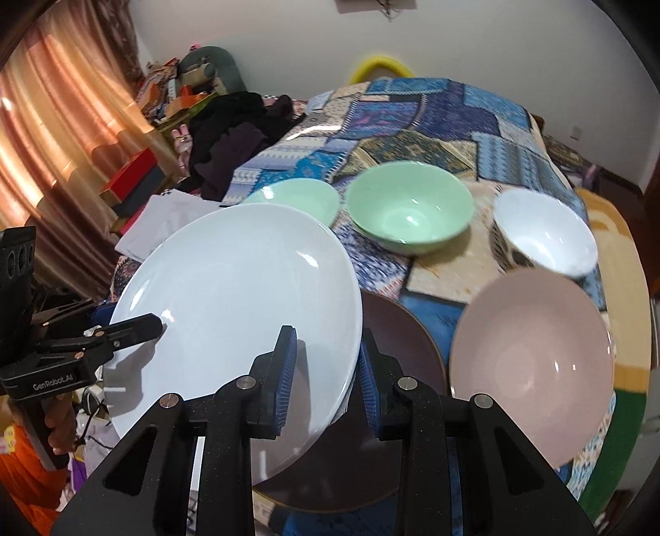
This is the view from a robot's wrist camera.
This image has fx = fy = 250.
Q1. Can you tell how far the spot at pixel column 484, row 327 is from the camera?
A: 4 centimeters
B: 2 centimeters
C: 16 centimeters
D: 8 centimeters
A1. C

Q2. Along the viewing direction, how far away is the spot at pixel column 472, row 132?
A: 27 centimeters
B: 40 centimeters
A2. B

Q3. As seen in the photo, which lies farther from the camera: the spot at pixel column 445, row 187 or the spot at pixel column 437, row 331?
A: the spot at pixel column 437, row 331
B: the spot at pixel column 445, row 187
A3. B

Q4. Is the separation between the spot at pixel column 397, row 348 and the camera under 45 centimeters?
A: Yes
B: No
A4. A

